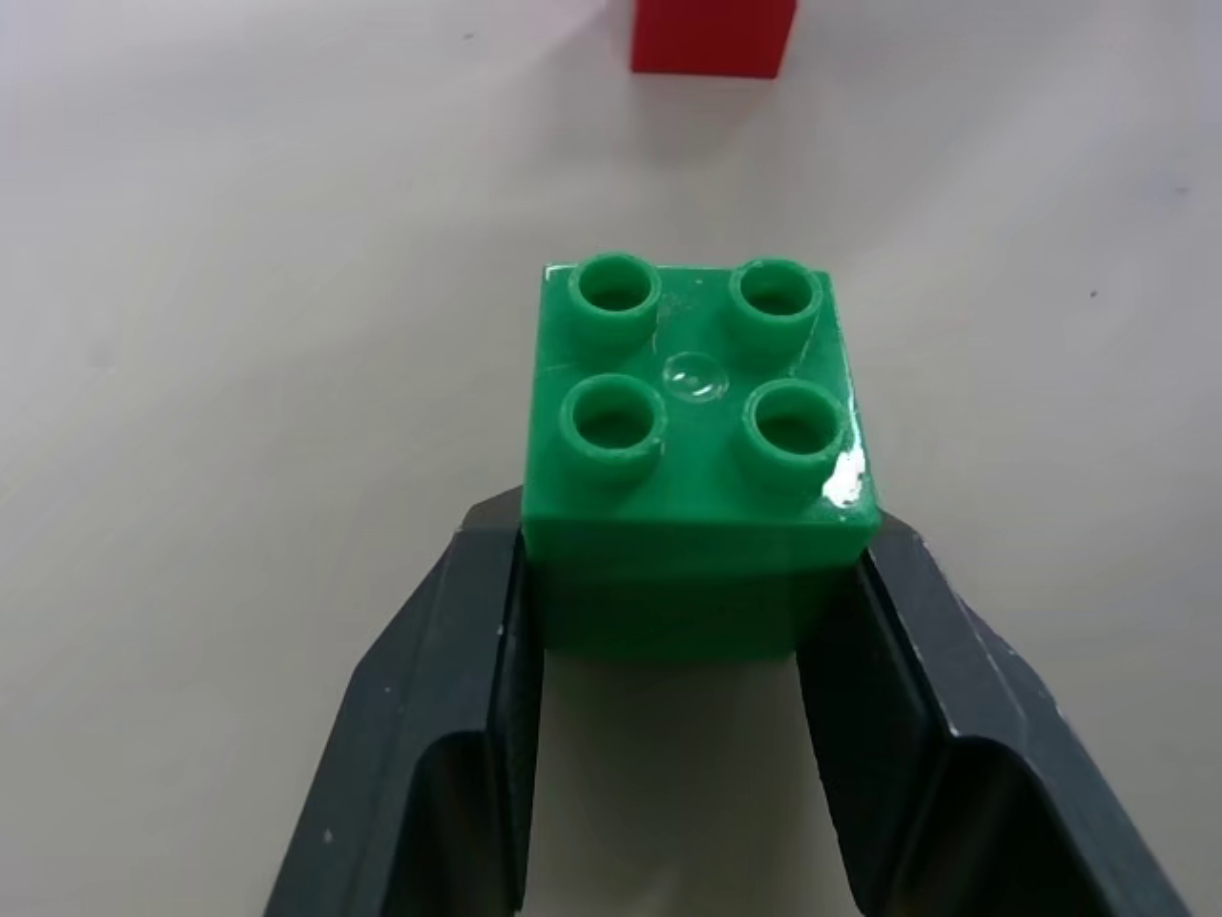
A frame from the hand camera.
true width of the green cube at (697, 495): 3.1 cm
